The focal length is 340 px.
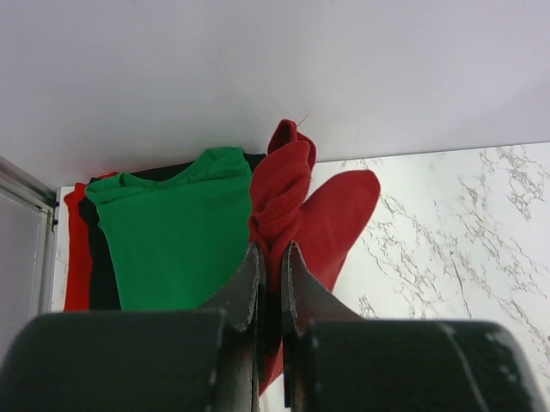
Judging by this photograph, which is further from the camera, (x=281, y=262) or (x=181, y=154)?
(x=181, y=154)

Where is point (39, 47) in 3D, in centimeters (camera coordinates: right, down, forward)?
(-19.3, -12.9, 26.8)

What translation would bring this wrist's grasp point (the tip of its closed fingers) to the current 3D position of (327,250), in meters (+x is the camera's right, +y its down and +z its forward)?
(0.024, 0.002, 0.010)

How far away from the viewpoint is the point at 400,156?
570mm

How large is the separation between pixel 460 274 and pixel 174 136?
457 millimetres

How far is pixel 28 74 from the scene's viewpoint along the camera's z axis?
29.3 centimetres

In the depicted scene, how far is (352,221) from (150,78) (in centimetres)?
25.5

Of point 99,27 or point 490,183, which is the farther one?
point 490,183

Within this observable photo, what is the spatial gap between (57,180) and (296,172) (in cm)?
48.3

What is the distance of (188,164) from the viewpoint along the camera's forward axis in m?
0.47

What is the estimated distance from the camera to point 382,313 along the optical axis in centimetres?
48.1

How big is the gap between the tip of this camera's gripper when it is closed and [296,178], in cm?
3.3

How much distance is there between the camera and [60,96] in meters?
0.33

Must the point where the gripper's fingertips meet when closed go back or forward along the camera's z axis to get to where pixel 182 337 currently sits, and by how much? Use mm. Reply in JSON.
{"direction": "back", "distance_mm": 116}

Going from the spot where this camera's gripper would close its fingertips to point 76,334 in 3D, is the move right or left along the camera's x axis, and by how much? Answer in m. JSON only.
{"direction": "left", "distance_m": 0.019}

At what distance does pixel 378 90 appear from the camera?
0.39 m

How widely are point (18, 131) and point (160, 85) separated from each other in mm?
181

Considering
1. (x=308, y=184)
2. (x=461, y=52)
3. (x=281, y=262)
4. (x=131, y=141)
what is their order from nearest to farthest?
(x=281, y=262) < (x=308, y=184) < (x=461, y=52) < (x=131, y=141)

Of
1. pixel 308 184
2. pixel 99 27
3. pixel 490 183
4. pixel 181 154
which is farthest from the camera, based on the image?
pixel 490 183

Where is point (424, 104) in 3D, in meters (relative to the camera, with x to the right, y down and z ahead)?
(0.186, -0.133, 0.431)

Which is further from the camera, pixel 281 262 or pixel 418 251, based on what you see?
pixel 418 251

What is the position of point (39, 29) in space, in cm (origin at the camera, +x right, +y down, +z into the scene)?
(-18.2, -13.5, 25.2)

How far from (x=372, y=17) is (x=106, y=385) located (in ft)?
1.06

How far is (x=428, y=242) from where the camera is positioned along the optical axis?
0.52 m

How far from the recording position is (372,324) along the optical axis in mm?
34

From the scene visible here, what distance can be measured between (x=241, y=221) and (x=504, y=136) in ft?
1.52

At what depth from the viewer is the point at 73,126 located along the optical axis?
1.232 feet
